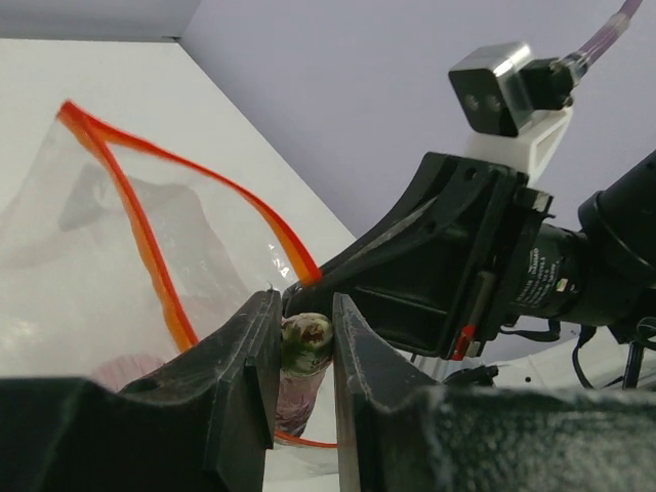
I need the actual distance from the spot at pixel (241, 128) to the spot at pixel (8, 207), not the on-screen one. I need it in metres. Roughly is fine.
Roughly 0.44 metres in a straight line.

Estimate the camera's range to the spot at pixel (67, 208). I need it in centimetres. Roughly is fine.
It's roughly 47 centimetres from the lens.

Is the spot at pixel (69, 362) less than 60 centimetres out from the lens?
yes

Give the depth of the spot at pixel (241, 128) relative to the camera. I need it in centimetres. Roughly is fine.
About 81 centimetres from the camera.

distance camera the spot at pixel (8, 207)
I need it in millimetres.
It's about 430 millimetres away.

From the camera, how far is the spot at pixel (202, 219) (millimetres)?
Estimated at 590 millimetres.

